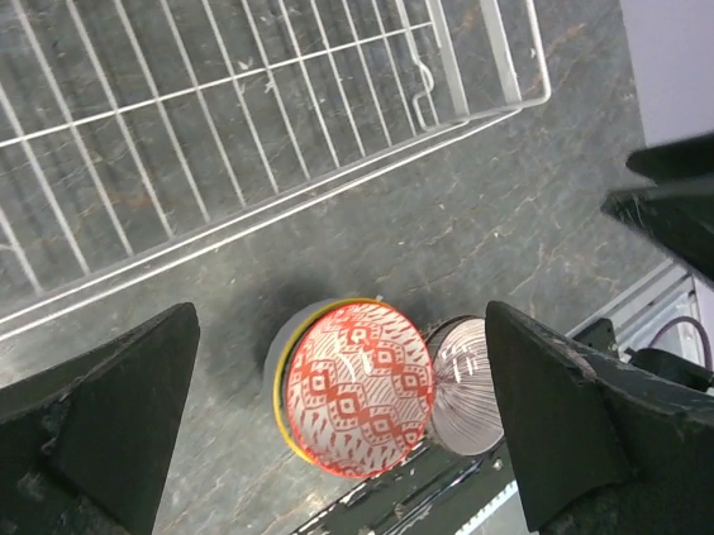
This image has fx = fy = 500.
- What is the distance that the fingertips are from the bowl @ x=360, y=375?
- 10.0 inches
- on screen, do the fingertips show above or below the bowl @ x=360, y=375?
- above
